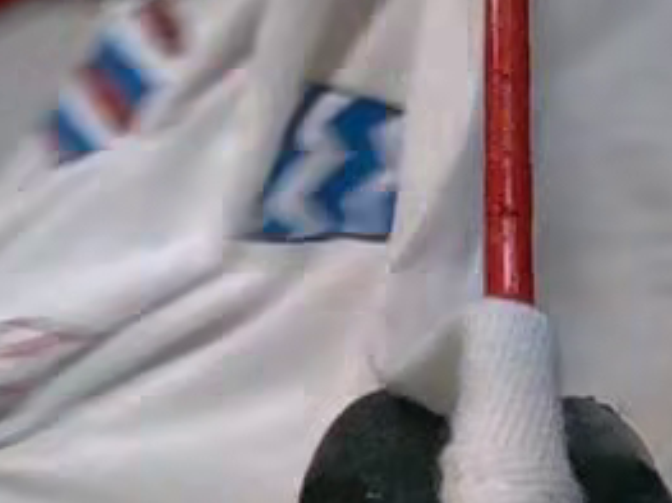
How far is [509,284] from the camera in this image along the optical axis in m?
0.09

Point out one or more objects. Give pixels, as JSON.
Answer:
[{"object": "red hanger", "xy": [512, 52]}]

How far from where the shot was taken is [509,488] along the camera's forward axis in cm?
6.7

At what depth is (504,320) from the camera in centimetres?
7.9

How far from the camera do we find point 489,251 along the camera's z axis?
0.09 m

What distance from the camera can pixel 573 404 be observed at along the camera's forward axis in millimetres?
79

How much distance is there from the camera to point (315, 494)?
7.4cm
